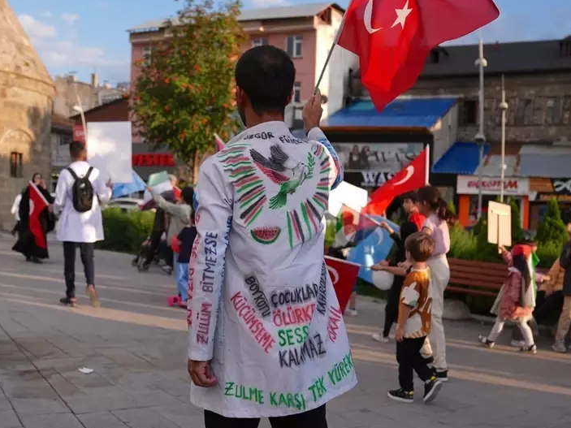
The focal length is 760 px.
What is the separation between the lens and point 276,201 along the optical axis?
8.84 ft

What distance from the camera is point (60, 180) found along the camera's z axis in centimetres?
896

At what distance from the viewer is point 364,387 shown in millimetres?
6320

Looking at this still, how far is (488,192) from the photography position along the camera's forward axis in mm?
35943

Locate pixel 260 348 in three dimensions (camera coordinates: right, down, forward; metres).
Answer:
(-0.09, 0.46, 2.61)

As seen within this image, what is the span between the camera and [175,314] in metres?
9.76

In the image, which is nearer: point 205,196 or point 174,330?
point 205,196

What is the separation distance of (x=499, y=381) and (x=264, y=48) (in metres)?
5.21

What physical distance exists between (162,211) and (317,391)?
12289 millimetres

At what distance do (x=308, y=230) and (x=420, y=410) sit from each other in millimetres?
3406

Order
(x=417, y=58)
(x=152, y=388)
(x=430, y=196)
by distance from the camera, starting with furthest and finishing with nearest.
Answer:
1. (x=430, y=196)
2. (x=152, y=388)
3. (x=417, y=58)

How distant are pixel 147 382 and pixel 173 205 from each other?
190 inches

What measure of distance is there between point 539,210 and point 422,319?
31.0 meters

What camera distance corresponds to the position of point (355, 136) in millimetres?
38180

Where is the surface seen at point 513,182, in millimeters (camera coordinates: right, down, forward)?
(10286, -1426, 35337)

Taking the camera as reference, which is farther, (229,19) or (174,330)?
(229,19)

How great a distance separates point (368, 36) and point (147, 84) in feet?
64.1

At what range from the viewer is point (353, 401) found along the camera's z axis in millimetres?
5804

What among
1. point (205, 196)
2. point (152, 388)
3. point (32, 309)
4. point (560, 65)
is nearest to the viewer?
point (205, 196)

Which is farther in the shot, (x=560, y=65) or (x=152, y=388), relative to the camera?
(x=560, y=65)

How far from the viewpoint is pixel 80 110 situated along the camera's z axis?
55.5 feet

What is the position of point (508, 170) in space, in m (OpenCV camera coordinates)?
(10.23, -2.02, 36.03)

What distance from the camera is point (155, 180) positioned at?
12680 mm
